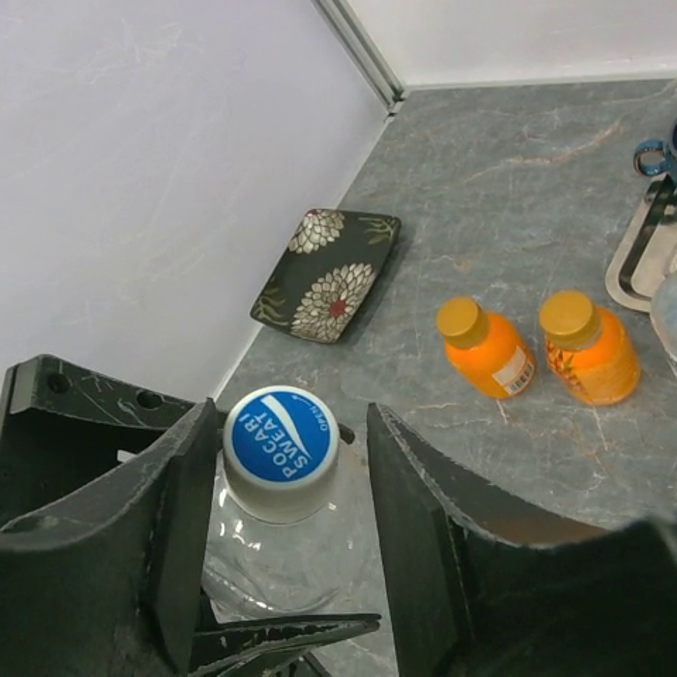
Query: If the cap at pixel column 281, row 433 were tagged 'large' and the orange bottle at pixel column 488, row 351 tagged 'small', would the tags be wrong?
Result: yes
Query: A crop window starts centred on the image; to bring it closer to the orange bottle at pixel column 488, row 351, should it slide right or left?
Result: right
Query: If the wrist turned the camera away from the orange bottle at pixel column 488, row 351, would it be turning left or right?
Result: left
